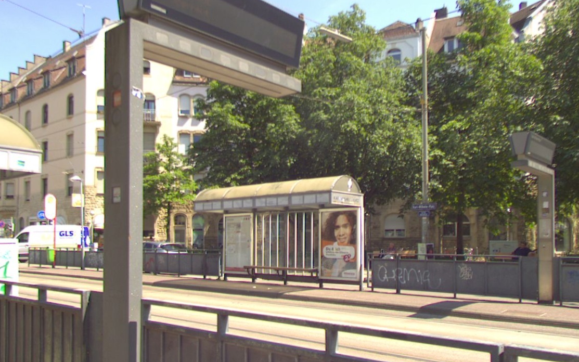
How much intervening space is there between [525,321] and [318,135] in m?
18.7

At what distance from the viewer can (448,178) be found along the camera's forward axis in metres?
25.3

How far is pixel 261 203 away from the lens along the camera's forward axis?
45.8ft

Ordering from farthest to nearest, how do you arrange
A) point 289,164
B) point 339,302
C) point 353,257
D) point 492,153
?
point 289,164 > point 492,153 > point 353,257 > point 339,302

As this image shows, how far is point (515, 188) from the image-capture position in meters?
25.6

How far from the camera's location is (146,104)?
333cm

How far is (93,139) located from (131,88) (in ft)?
144

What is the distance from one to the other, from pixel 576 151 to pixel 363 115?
8.41 m

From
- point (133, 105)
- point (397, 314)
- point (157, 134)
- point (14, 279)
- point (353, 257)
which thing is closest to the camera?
point (133, 105)

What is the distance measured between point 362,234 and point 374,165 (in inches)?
395

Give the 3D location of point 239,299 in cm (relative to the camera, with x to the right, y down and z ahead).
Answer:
(-127, 287, 1273)

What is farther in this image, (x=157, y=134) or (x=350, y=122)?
(x=157, y=134)

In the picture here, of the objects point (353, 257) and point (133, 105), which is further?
point (353, 257)

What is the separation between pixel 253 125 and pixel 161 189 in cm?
1673

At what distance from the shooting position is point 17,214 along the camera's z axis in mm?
51886

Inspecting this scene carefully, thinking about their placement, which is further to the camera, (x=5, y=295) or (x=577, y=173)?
(x=577, y=173)

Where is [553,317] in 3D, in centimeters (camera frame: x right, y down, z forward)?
(446, 224, 878)

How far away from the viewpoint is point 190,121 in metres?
46.3

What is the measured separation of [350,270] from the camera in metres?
13.5

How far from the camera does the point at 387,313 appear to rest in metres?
10.2

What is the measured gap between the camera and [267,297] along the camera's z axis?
1285 cm

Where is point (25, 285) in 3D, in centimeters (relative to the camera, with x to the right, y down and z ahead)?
(-216, 82, 411)

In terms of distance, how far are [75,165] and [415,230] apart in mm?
29289
